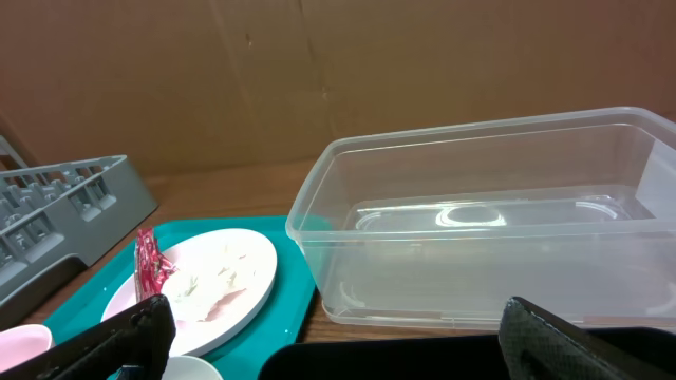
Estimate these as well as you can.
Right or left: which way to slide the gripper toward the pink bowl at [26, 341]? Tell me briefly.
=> left
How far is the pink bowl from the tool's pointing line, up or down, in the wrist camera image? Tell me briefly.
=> About 195 mm down.
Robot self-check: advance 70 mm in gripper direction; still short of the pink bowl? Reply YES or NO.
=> YES
